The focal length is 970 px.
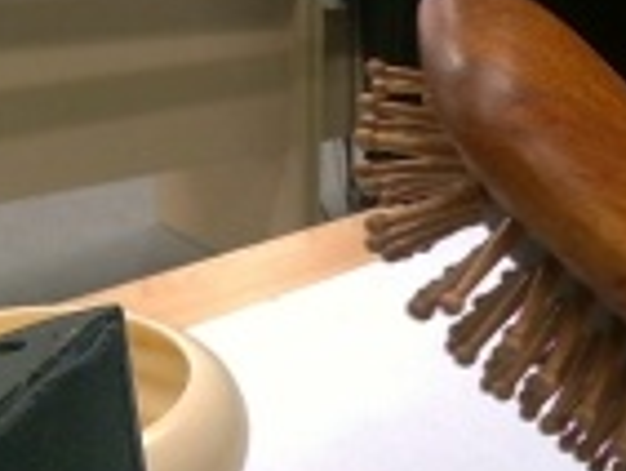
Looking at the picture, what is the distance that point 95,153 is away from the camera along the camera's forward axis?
172.0cm

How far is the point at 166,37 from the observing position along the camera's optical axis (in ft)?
5.693

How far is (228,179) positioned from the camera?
1892 mm

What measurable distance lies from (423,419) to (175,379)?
0.552 ft

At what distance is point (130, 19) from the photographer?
169.1cm

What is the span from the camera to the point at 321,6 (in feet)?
6.150

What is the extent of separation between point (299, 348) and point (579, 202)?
36.7 cm

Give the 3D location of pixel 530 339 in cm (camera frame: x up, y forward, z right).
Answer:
(-1.4, 13.0, 3.0)

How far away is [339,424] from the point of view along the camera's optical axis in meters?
0.407

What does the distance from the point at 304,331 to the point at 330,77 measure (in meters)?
1.492

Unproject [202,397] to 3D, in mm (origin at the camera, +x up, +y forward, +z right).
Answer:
(-40, 242, -26)

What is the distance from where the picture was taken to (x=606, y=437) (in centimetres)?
13.2

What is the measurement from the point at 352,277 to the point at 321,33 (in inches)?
55.37

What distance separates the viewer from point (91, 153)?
1.713 meters

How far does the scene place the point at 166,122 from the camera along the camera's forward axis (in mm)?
1777

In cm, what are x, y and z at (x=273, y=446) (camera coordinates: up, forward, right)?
(-8.5, 39.5, -1.5)
